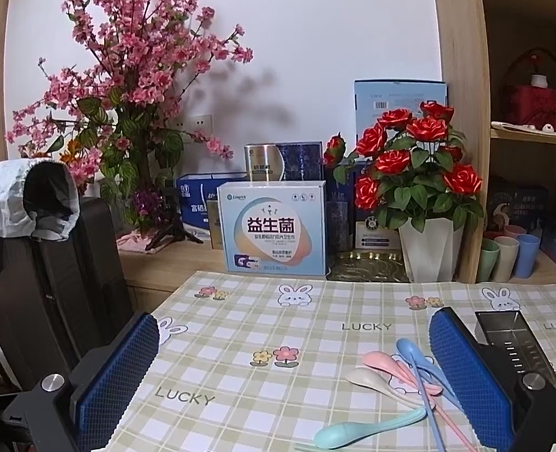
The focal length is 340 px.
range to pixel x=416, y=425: 355 mm
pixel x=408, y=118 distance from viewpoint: 622 mm
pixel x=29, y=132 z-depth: 805 mm
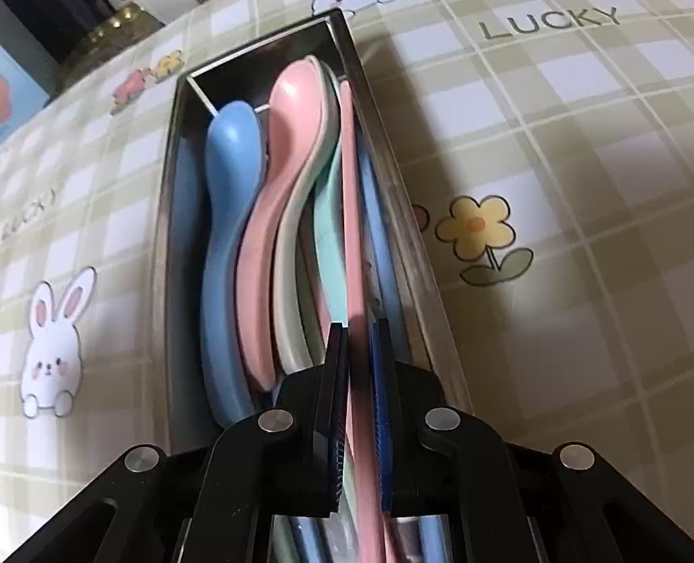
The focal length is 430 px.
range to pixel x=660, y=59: 159 mm
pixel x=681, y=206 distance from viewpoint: 131 mm
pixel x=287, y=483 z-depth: 70 mm
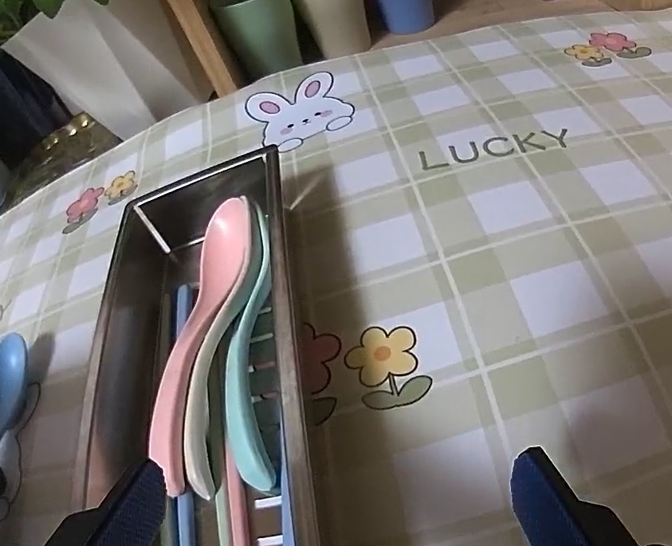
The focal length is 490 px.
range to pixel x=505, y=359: 184 mm
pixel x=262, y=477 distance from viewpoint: 171 mm
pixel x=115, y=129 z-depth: 453 mm
